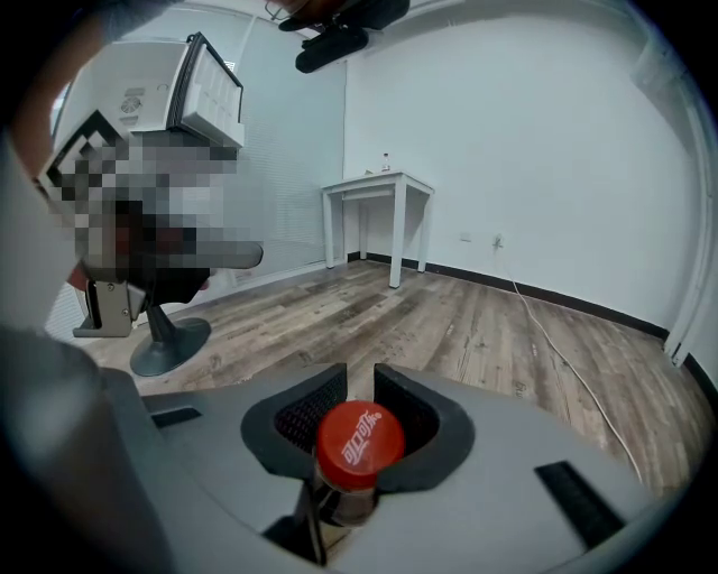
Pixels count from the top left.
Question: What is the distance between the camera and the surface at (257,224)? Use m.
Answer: It's about 1.088 metres away.

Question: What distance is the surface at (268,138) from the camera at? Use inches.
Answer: It's about 36.4 inches away.

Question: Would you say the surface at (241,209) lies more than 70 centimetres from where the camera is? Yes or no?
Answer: Yes.

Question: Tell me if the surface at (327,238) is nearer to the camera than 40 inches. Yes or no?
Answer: No.

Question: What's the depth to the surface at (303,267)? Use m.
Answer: Approximately 1.486 metres.

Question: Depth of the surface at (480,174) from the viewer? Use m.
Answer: It's about 1.020 metres away.

